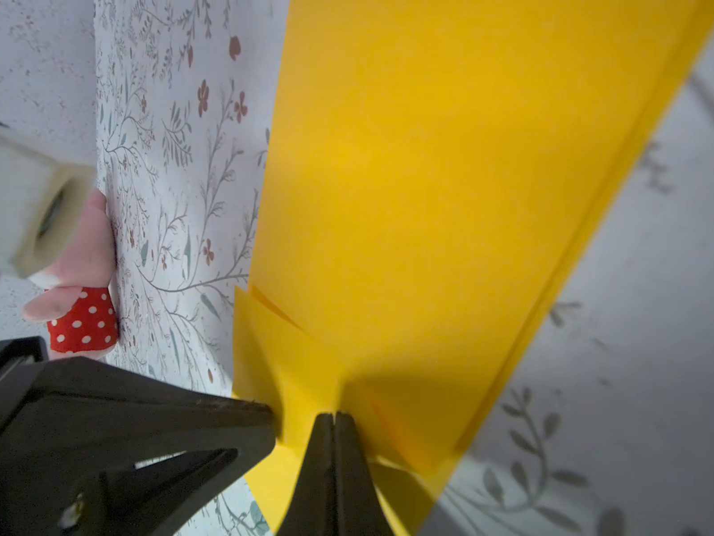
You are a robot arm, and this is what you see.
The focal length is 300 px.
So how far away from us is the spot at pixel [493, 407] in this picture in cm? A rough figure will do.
Somewhere near 7 centimeters.
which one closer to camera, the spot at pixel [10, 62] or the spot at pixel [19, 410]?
The spot at pixel [19, 410] is in front.
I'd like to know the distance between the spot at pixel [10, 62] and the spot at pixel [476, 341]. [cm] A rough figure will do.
About 64 centimeters, straight-line.
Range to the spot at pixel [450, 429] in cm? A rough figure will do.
Roughly 8 centimeters from the viewpoint.
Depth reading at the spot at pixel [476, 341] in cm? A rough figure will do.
Approximately 7 centimeters.
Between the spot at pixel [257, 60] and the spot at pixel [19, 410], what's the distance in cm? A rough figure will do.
Roughly 14 centimeters.
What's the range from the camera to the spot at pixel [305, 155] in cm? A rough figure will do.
10 centimeters from the camera.
